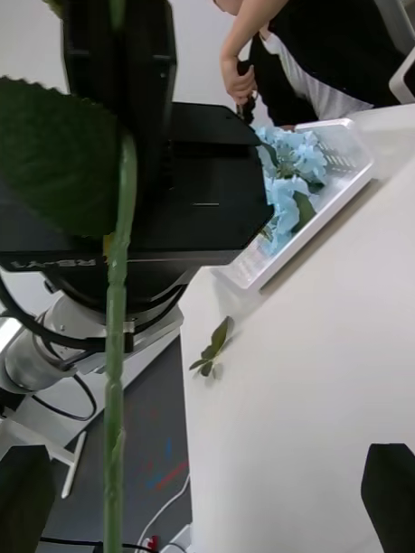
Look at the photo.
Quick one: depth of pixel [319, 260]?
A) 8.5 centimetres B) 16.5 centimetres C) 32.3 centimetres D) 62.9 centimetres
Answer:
D
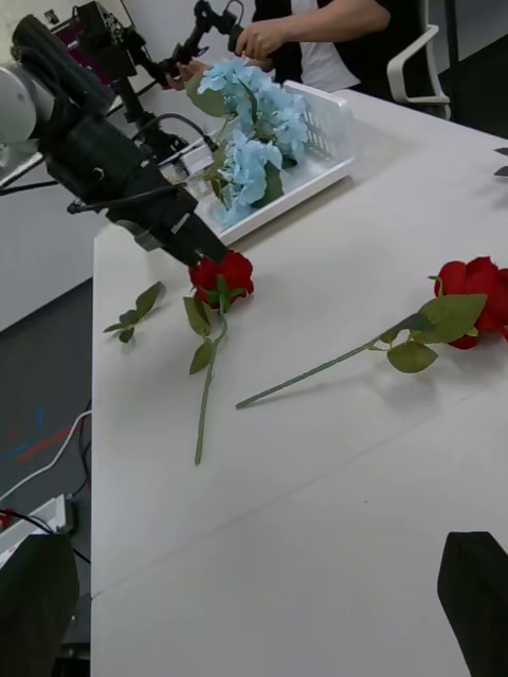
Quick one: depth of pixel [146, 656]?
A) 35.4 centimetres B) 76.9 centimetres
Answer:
A
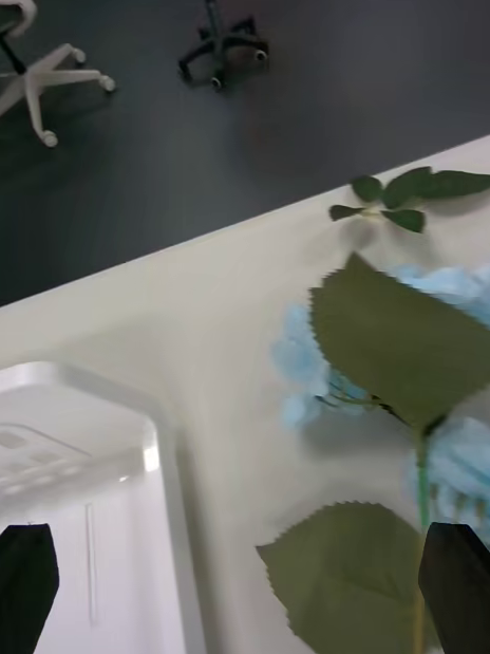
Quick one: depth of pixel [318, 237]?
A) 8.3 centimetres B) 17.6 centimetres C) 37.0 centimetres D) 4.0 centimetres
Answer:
C
